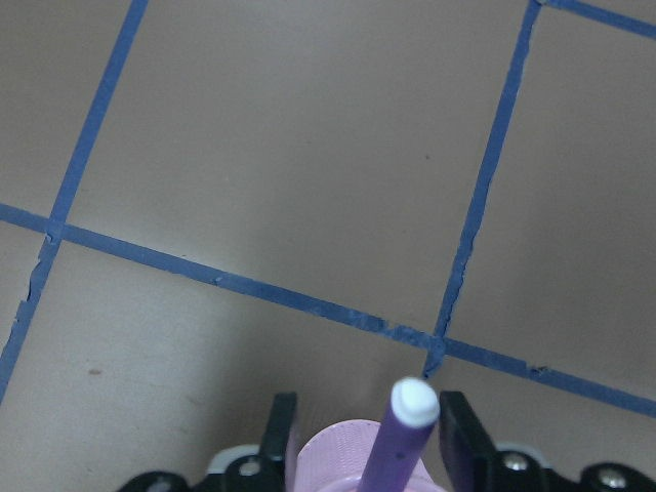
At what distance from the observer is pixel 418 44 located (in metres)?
0.308

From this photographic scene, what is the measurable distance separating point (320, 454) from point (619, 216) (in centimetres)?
23.3

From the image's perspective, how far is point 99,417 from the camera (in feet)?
0.913

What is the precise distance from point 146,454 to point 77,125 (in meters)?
0.204

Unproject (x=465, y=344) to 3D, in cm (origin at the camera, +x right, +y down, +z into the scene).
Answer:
(8.2, 5.9, 28.9)

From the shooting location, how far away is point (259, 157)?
29.7 cm

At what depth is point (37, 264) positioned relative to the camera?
0.286 metres

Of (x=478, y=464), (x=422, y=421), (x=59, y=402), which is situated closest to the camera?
(x=478, y=464)

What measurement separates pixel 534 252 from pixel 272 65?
0.204 metres

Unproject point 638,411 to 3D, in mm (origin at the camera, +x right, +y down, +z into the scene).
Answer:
(187, 99, 287)

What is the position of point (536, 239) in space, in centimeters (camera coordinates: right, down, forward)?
(12.8, -0.5, 29.7)

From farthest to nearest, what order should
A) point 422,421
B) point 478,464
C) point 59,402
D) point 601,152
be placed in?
1. point 601,152
2. point 59,402
3. point 422,421
4. point 478,464

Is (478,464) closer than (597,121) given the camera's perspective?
Yes

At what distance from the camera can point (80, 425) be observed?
10.92 inches

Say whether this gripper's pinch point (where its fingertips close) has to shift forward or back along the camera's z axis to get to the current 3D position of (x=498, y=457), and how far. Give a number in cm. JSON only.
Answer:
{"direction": "back", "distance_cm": 4.8}

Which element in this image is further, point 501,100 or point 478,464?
point 501,100

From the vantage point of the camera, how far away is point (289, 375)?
0.284 meters

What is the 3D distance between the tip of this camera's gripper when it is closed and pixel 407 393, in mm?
27

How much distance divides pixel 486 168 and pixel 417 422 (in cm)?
20.4

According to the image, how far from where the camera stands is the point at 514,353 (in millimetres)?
289

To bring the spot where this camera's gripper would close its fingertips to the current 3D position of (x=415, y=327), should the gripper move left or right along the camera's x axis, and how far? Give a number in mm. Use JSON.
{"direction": "right", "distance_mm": 39}

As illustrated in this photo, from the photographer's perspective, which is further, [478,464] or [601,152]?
[601,152]

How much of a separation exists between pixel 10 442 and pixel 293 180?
0.742ft

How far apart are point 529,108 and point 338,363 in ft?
0.664

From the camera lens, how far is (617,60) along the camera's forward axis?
31.1 centimetres

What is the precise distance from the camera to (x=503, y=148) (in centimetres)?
30.3

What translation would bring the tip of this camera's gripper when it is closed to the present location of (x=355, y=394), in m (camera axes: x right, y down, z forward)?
(0.002, 0.030, 0.123)
